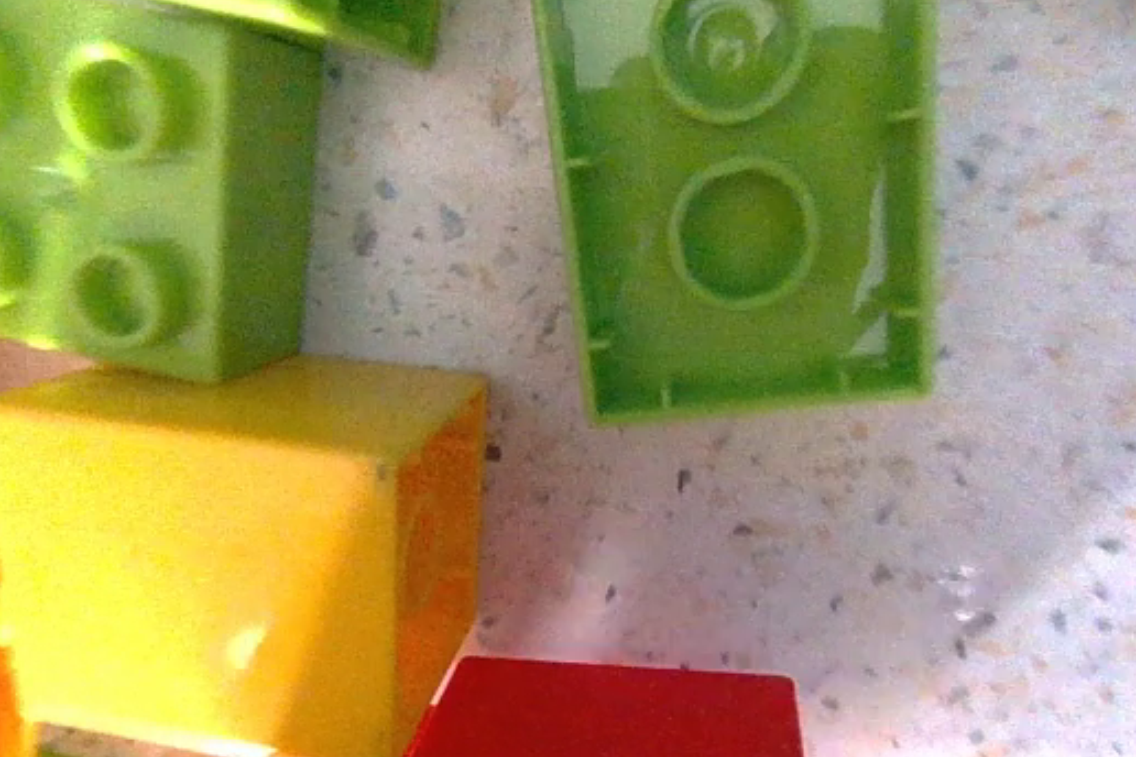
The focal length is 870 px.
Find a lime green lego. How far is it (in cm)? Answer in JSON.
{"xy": [113, 152], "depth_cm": 7.2}
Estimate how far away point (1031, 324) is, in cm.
8.6
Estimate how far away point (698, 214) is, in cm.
7.8
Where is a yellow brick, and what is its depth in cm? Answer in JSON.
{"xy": [236, 560], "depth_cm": 7.4}
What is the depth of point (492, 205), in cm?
9.1
